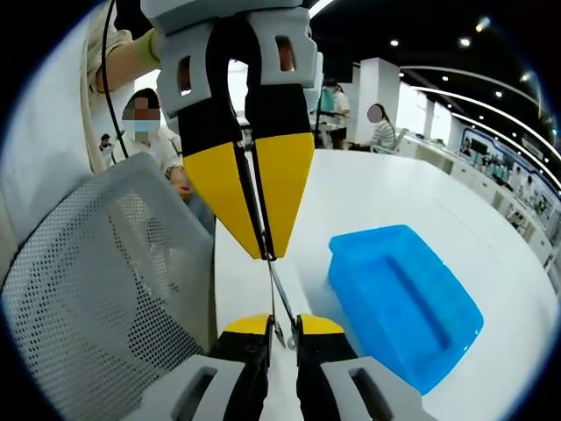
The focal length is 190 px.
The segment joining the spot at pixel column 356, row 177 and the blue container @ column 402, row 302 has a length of 381 mm.
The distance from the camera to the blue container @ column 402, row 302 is 167 mm.
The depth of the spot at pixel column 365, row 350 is 127 mm.
